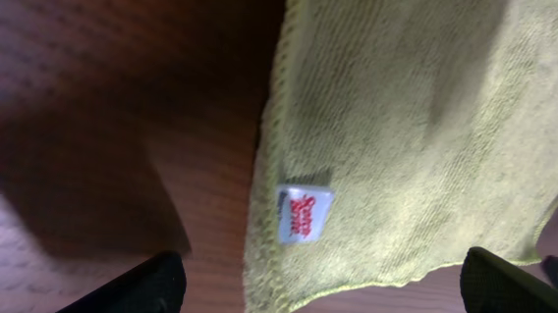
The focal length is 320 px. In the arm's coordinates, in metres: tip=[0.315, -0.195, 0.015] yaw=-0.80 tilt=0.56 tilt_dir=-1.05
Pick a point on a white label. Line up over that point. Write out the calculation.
White label: pixel (305, 200)
Where the gripper would land: (289, 229)
Error right in the picture ≈ 0.007 m
Error up in the picture ≈ 0.009 m
Picture right, in the arm's axes = (cos(yaw), sin(yaw)) = (cos(-0.80), sin(-0.80)) = (0.697, -0.717)
Picture up, in the arm's axes = (-sin(yaw), cos(yaw)) = (0.717, 0.697)
Move = error right · picture right + error up · picture up = 0.007 · (0.697, -0.717) + 0.009 · (0.717, 0.697) = (0.011, 0.001) m
Target = tip + move = (0.315, -0.195) + (0.011, 0.001) = (0.326, -0.194) m
Length of the move = √(0.011² + 0.001²) = 0.011 m
Already lined up (within 0.02 m)? 0.011 < 0.02, so yes
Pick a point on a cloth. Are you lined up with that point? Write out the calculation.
Cloth: pixel (446, 106)
Where the gripper would land: (289, 229)
Error right in the picture ≈ 0.078 m
Error up in the picture ≈ 0.023 m
Picture right, in the arm's axes = (cos(yaw), sin(yaw)) = (cos(-0.80), sin(-0.80)) = (0.697, -0.717)
Picture up, in the arm's axes = (-sin(yaw), cos(yaw)) = (0.717, 0.697)
Move = error right · picture right + error up · picture up = 0.078 · (0.697, -0.717) + 0.023 · (0.717, 0.697) = (0.071, -0.040) m
Target = tip + move = (0.315, -0.195) + (0.071, -0.040) = (0.386, -0.235) m
Length of the move = √(0.071² + (-0.040)²) = 0.081 m
Lined up (within 0.02 m)? 0.081 ≥ 0.02, so no
